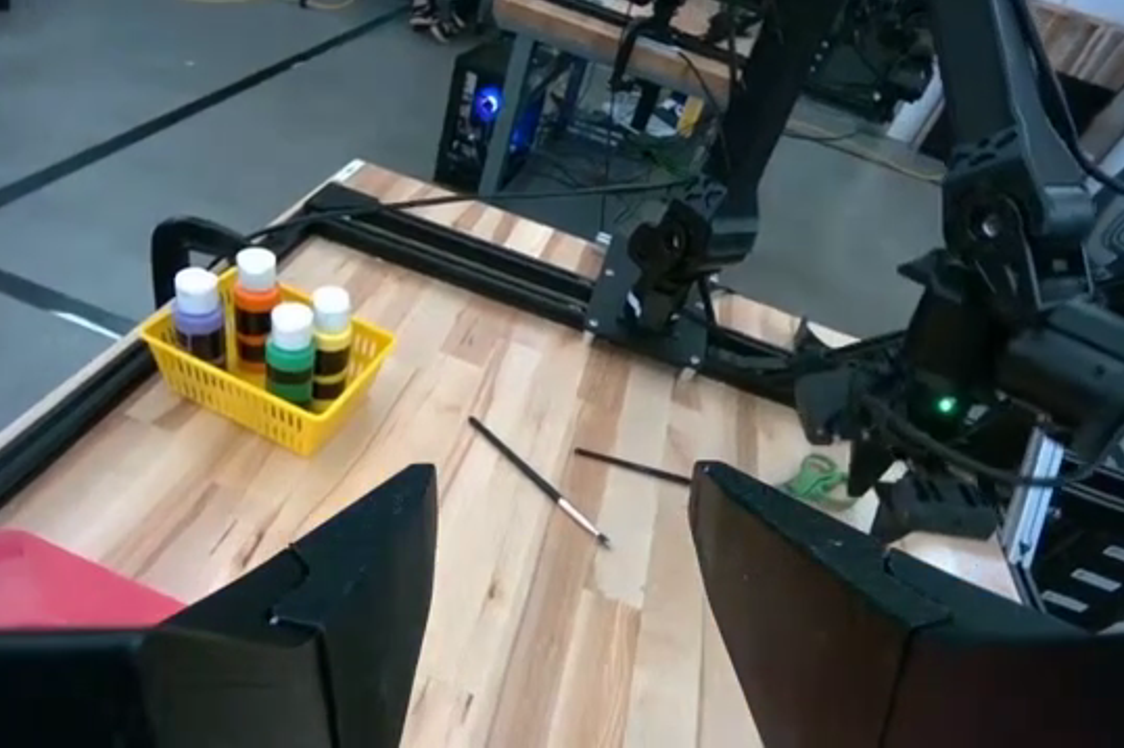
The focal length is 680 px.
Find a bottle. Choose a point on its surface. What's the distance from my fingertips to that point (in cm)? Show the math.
Where the fingertips would meet: pixel (576, 496), depth ≈ 11.0 cm
Bottle: pixel (197, 312), depth ≈ 46.2 cm
Ahead = object depth - fingertip depth = 46.2 - 11.0 = 35.2 cm
Right of the fingertips ≈ -22.7 cm
Down from the fingertips ≈ -6.4 cm
Distance = √(ahead² + right² + down²) = √(35.2² + (-22.7)² + (-6.4)²) = 42.4 cm
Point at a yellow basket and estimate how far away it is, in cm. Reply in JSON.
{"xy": [224, 391], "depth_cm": 47.6}
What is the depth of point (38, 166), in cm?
217.9
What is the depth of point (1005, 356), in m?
0.404
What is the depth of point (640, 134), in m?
2.974
